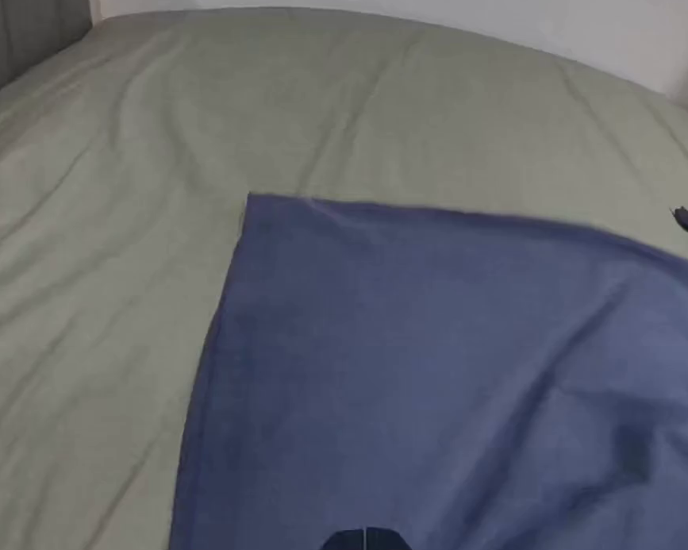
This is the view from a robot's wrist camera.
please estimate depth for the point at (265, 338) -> The depth of the point at (265, 338) is 24.2 cm.
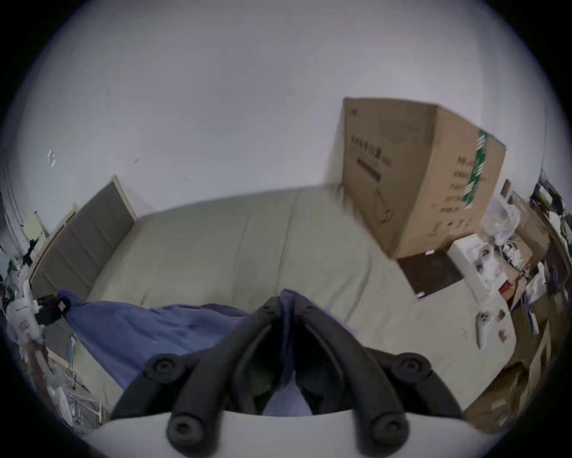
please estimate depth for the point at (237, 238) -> The depth of the point at (237, 238) is 67.1 cm.
